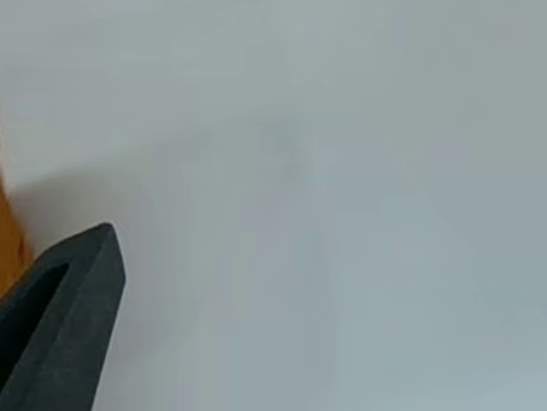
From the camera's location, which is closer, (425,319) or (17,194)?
(425,319)

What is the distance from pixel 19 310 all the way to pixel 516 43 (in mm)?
429

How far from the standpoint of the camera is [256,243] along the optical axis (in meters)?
0.490

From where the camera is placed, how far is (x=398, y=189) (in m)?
0.472

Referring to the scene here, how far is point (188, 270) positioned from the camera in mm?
498

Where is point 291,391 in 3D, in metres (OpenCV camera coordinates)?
(0.010, 0.089, 0.432)

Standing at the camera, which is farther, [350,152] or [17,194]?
[17,194]

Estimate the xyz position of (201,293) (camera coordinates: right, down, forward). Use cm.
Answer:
(-3.6, 4.7, 48.6)

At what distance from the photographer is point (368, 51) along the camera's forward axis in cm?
53.6

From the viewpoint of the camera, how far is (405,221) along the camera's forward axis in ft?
1.510

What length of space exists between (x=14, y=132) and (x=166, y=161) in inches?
5.00

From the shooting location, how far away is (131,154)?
0.566 m

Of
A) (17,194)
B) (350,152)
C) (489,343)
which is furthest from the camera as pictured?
(17,194)

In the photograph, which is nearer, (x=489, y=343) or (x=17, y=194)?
(x=489, y=343)

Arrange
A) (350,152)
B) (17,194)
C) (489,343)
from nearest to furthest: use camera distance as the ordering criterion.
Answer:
(489,343)
(350,152)
(17,194)

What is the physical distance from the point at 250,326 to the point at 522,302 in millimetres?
136

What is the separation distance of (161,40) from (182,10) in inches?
1.01

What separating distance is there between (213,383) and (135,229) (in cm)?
11.7

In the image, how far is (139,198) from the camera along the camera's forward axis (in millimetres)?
543

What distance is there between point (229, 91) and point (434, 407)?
0.247 meters

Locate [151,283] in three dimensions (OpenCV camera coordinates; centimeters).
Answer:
(-6.4, 4.3, 50.4)

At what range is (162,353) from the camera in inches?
18.69

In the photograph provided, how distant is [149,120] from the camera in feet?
1.893
